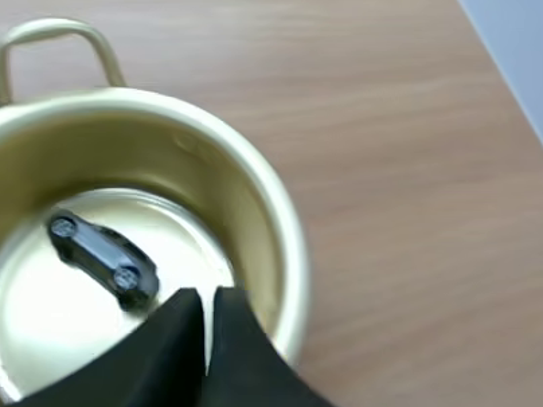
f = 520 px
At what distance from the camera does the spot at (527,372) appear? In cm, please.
29.5
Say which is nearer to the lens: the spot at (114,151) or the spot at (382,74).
spot at (114,151)
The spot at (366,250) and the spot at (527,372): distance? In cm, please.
11.0
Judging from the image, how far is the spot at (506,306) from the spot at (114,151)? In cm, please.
23.7
